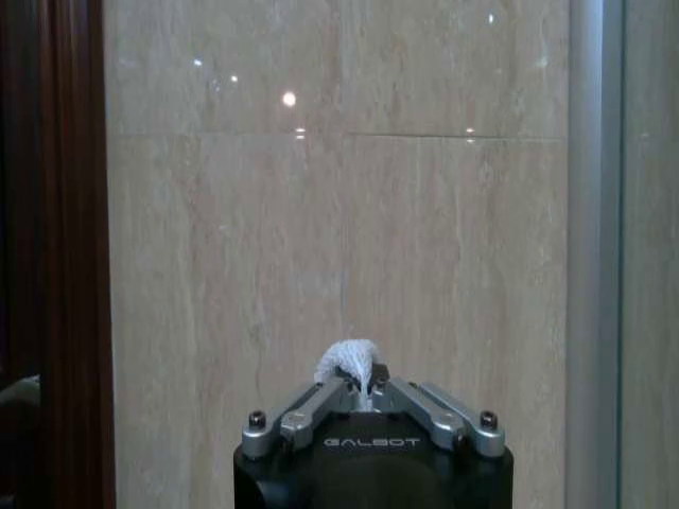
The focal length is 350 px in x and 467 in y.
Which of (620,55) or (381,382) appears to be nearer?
(381,382)

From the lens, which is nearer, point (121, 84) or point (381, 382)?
point (381, 382)

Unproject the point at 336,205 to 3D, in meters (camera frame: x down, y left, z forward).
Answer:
(-0.044, 0.009, 0.373)

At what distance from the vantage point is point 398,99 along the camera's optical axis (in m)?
0.376

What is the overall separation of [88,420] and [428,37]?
46.6 centimetres

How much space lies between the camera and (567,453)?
15.16 inches

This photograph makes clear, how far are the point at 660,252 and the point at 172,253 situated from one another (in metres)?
0.520

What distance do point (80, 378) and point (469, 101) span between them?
0.464 m

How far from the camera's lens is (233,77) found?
365 mm

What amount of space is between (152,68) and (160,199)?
0.342 ft

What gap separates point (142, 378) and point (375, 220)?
0.279m

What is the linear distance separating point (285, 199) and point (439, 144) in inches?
6.86

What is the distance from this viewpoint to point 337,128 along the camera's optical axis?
14.65 inches

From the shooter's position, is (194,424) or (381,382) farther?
(194,424)

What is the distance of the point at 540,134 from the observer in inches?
15.14

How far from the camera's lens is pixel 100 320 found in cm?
34.4

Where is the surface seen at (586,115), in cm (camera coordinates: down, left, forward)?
(-11.6, -25.9, 36.8)

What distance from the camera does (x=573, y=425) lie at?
14.88 inches

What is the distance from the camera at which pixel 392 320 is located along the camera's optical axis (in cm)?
37.7

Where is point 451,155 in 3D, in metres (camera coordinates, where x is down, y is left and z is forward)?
(-0.086, -0.118, 0.379)

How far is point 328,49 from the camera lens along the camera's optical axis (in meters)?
0.371
